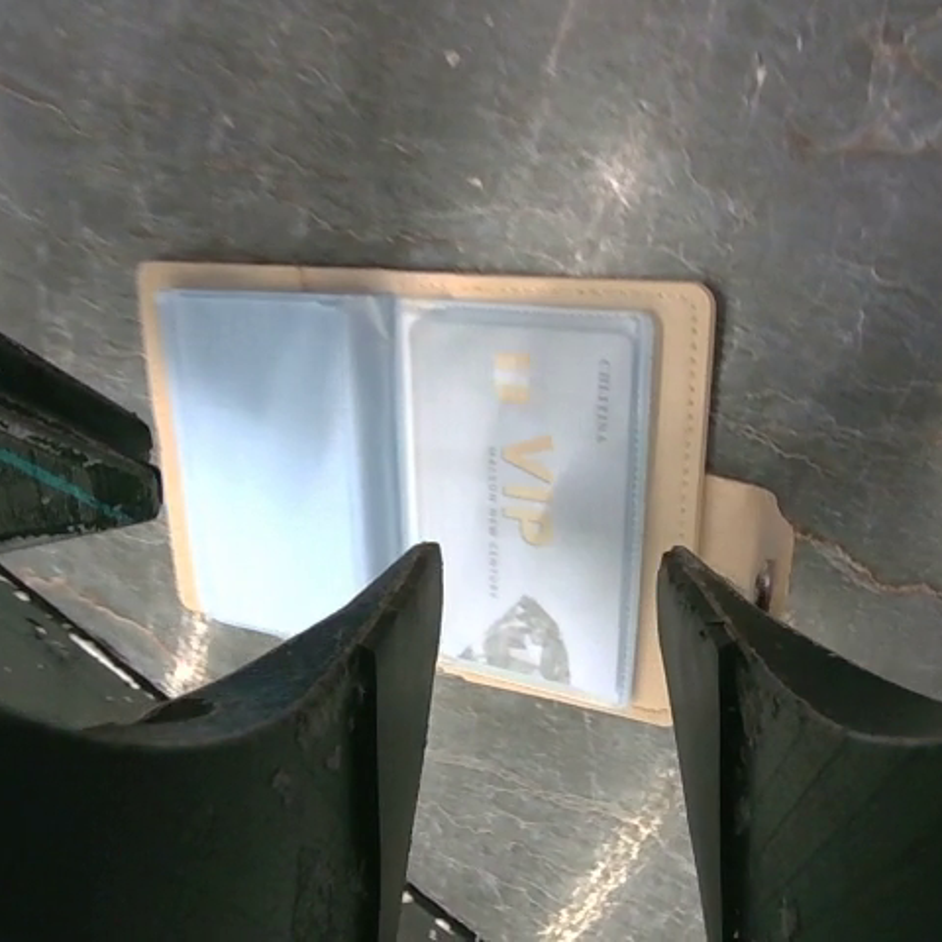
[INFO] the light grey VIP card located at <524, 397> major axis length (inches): 3.5
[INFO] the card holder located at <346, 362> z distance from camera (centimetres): 18.6
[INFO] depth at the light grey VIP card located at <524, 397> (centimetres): 17.2
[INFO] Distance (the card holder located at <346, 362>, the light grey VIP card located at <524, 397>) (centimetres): 4.7
